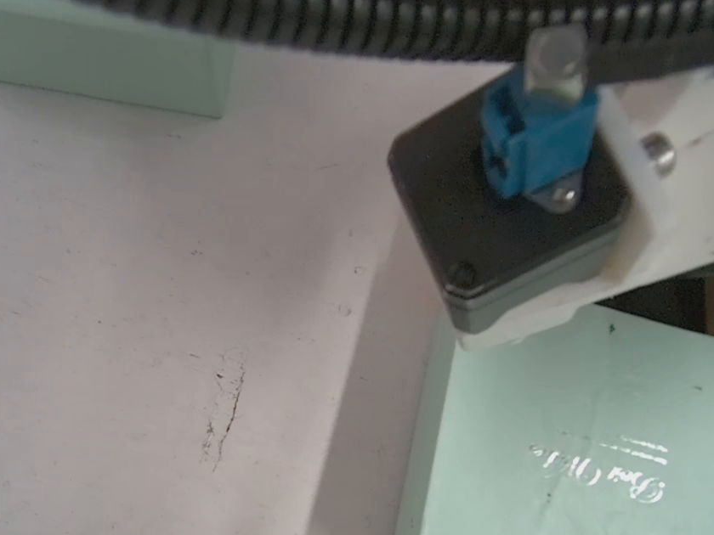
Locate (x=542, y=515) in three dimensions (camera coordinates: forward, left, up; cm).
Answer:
(15.4, -4.9, -6.3)

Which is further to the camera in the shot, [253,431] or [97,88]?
[97,88]

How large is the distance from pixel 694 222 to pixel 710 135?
13 millimetres

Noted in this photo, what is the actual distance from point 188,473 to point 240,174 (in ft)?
0.332

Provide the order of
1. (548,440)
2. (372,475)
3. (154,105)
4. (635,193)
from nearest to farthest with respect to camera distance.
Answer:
(635,193) → (548,440) → (372,475) → (154,105)

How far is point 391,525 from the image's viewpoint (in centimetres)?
17.8

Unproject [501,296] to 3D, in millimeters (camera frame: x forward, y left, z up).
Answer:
(101, -24, -5)

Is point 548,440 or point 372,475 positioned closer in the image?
point 548,440

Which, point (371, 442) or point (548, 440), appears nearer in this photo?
point (548, 440)

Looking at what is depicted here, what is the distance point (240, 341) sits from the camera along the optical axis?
0.189 meters

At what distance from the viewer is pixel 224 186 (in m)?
0.208

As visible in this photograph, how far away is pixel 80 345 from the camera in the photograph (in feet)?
0.585

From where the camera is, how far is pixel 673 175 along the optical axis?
0.106 m

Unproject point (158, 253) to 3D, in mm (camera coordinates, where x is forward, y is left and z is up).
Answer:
(194, 70, 4)

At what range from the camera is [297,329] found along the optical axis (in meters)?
0.195

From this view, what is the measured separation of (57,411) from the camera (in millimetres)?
170

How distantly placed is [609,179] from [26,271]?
174 millimetres

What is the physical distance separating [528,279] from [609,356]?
0.089 meters

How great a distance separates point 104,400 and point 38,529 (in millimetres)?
42

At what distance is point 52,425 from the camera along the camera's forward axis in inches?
6.60

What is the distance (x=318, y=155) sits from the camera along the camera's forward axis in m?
0.219

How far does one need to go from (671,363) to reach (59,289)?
191 mm

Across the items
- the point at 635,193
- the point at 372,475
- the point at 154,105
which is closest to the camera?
the point at 635,193
